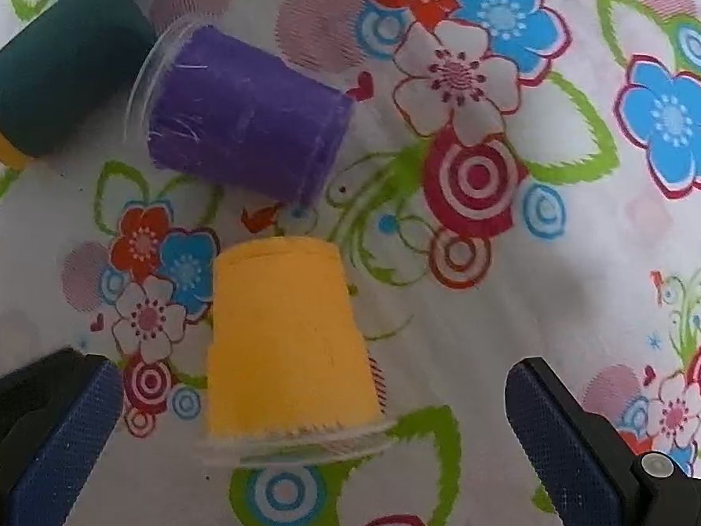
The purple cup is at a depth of 17.8 centimeters.
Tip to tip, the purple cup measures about 8.2 centimeters.
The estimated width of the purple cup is 5.7 centimeters.
